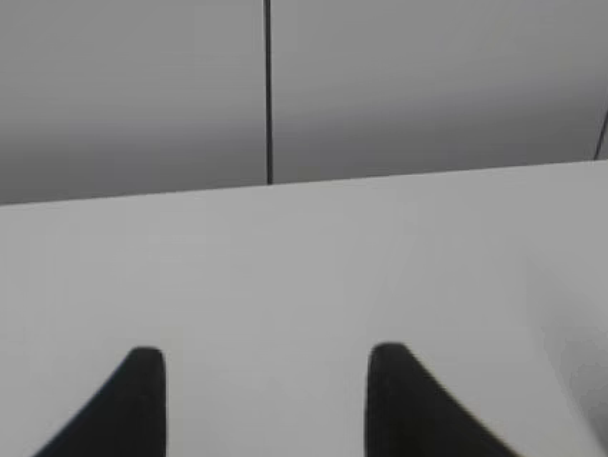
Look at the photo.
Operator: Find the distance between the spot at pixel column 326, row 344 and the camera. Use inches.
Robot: Approximately 21.8 in.
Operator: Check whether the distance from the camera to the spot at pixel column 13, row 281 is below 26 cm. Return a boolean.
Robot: False
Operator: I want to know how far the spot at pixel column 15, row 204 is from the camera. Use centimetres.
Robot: Roughly 75.8 cm.
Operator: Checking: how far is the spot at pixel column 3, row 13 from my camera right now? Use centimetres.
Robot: I'd say 64.5 cm.
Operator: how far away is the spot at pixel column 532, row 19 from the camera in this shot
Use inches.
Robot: Maybe 29.3 in.
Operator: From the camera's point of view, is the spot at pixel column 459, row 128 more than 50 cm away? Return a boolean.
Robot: True
